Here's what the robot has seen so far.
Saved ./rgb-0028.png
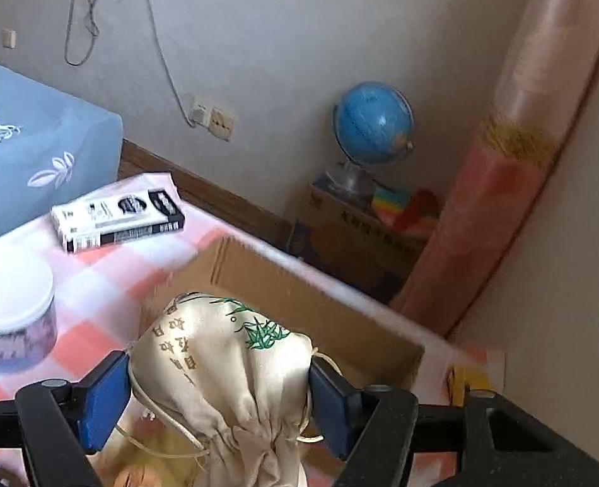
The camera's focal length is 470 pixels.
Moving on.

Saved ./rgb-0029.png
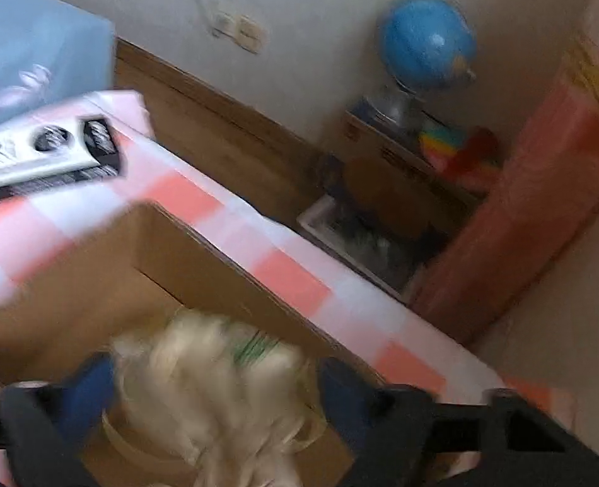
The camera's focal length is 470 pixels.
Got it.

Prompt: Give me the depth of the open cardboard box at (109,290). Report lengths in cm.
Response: 28

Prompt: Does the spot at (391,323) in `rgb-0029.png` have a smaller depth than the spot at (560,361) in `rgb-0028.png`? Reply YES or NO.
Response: YES

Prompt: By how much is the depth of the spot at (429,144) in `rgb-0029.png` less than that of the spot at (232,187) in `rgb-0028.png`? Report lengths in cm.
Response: 63

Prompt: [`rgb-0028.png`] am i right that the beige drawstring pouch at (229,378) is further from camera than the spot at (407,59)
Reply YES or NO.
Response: NO

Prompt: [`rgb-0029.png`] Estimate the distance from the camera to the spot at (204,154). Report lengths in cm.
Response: 127

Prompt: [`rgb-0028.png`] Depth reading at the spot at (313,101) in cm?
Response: 132

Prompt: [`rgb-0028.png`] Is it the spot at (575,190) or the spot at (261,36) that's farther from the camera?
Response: spot at (261,36)

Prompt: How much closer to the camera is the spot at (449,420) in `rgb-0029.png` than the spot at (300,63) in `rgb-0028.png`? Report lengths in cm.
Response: 120

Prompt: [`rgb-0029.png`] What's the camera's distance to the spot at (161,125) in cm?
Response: 132

